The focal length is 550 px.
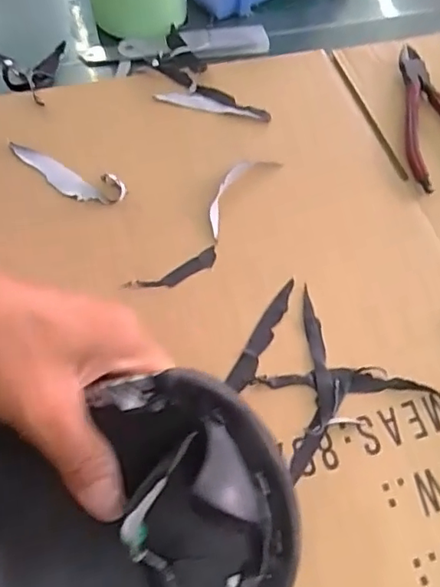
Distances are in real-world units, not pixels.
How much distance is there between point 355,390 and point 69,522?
6.09 inches

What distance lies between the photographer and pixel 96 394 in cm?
24.4

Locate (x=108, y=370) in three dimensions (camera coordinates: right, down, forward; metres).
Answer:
(-0.047, 0.031, 0.247)

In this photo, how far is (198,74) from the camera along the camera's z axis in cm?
42.2

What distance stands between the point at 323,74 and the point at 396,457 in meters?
0.29

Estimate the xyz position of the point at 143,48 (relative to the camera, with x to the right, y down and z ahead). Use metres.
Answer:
(-0.064, -0.207, 0.449)

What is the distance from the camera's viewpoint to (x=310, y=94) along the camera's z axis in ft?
1.35

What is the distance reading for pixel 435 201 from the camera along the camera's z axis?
1.221 feet

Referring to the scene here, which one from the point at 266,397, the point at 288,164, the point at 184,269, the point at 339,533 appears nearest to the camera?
the point at 339,533

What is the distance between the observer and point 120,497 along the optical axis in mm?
248

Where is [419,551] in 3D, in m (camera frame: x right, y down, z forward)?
(0.096, 0.121, 0.277)

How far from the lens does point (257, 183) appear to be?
37.5cm

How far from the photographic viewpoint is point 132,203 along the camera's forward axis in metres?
0.37

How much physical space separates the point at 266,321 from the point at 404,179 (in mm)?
152

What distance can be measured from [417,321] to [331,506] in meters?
0.12

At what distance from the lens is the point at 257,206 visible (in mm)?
366

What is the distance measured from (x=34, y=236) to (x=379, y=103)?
0.27 meters

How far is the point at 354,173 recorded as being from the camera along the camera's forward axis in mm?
385

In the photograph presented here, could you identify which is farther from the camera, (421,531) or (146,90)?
(146,90)

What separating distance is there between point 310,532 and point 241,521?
0.06m

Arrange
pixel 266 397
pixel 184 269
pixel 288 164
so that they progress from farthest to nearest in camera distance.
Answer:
pixel 288 164 > pixel 184 269 > pixel 266 397

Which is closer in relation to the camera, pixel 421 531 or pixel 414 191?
pixel 421 531
